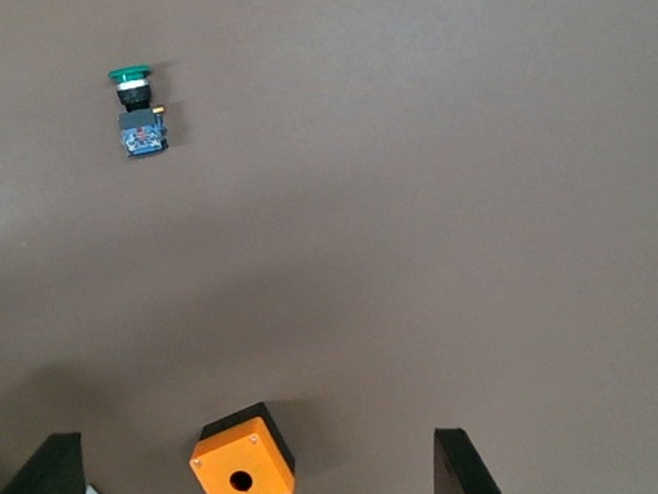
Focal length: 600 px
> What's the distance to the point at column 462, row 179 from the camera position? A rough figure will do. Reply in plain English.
22 in, roughly.
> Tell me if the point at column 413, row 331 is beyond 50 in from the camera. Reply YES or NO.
NO
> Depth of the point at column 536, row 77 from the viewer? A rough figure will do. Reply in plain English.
21 in.
